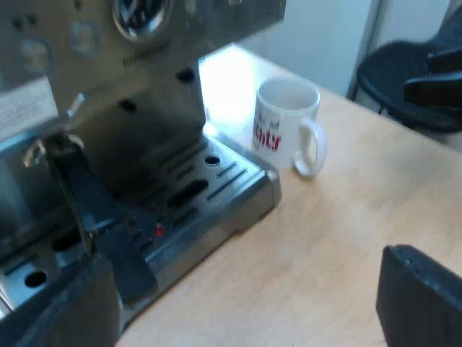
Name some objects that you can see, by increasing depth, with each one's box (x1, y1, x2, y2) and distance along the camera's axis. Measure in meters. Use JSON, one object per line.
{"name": "black portafilter", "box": [45, 134, 157, 304], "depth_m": 0.252}
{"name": "black chair", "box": [357, 8, 462, 132], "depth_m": 0.417}
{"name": "silver espresso machine", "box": [0, 0, 285, 326], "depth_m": 0.449}
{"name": "white mug", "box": [253, 77, 328, 178], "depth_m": 0.592}

